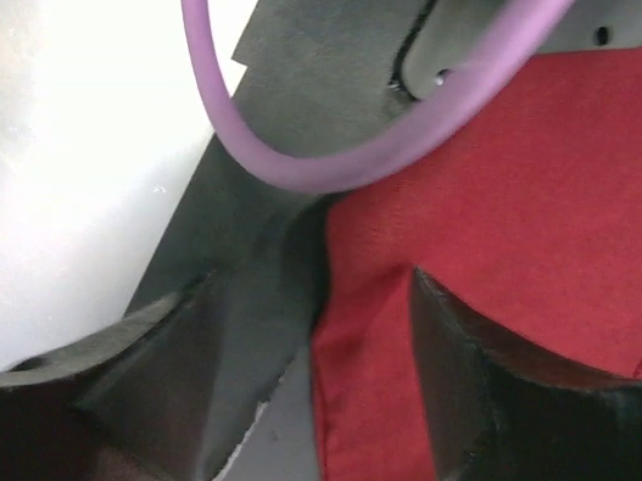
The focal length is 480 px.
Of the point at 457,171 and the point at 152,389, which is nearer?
the point at 152,389

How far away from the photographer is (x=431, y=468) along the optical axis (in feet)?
0.627

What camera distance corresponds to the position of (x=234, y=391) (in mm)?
169

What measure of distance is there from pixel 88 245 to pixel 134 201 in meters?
0.020

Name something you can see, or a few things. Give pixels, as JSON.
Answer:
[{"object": "purple cable", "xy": [336, 162]}]

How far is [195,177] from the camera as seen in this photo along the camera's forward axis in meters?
0.147

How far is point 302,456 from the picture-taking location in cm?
18.2

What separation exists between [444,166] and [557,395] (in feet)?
0.386

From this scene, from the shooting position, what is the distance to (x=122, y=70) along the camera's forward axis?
0.451 feet

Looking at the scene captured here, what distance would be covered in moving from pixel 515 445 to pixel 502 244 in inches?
4.83

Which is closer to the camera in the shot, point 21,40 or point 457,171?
point 21,40

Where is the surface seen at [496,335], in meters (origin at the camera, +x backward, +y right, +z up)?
(-0.092, 0.034, -0.018)

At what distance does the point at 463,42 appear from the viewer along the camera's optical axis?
14.7 centimetres

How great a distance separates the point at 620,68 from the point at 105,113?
6.71 inches

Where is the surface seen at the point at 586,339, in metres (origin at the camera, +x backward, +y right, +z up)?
(-0.192, 0.108, -0.040)

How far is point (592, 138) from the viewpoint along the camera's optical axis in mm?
167

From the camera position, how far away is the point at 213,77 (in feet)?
0.440

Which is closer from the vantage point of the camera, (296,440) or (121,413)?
(121,413)
